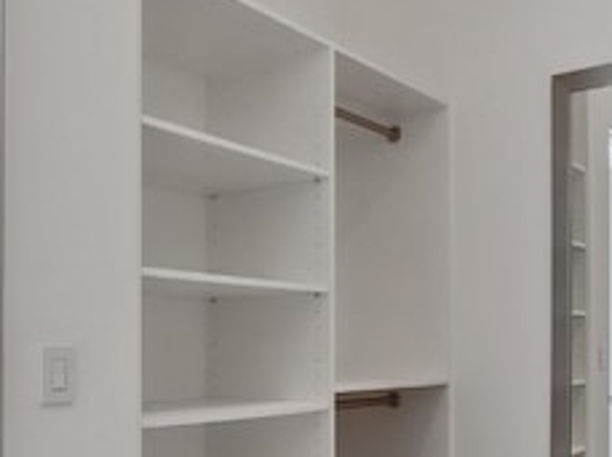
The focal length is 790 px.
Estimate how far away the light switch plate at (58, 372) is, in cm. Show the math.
Opposite edges: (58, 345), (58, 406)
Actual size: about 12.2 cm
Size in pixels = 406 - 345 = 61 px
Depth = focal length * actual size / size in pixels = 790 * 12.2 / 61 = 158.0 cm
